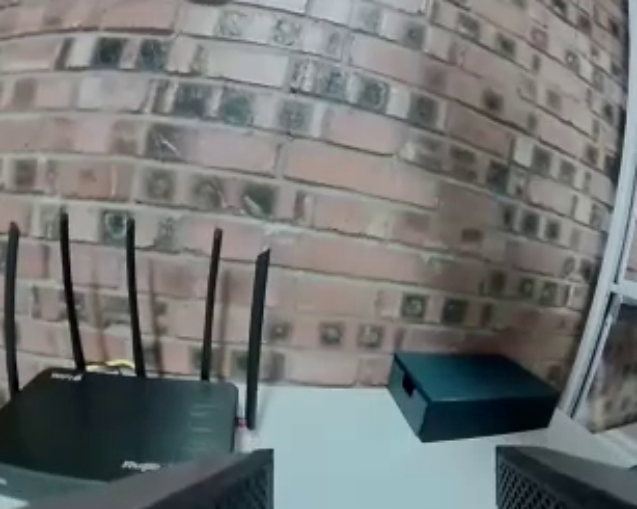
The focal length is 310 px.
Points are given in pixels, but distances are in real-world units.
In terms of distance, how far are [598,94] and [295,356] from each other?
2.632 ft

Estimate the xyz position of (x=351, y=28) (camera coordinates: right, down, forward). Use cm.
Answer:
(3.5, -33.7, 42.4)

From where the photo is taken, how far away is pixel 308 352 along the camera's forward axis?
0.47 meters

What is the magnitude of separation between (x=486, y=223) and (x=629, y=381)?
0.74 metres

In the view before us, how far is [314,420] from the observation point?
0.38 m

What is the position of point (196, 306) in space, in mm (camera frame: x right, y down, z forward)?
(-175, 70, 441)

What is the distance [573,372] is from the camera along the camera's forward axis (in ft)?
1.59

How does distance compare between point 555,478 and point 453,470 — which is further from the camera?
point 453,470

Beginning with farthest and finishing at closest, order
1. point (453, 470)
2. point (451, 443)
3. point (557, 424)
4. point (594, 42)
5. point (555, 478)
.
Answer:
point (594, 42)
point (557, 424)
point (451, 443)
point (453, 470)
point (555, 478)

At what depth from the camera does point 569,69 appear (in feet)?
1.53

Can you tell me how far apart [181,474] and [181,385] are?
328 mm

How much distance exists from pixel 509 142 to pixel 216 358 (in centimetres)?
59.0

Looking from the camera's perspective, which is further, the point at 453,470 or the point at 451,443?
the point at 451,443

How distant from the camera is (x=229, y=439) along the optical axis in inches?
10.44

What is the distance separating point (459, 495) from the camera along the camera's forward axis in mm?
245

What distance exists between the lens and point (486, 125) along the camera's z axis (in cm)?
46.0

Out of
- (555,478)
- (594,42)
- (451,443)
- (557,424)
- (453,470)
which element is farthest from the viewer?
(594,42)

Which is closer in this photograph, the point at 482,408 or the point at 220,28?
the point at 482,408

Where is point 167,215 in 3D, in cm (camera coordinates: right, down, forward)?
(-20.6, -5.6, 42.5)

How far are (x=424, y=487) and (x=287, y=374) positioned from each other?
0.866 feet

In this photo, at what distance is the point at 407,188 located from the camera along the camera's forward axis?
457 millimetres

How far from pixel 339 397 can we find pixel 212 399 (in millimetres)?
198

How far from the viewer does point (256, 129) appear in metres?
0.43
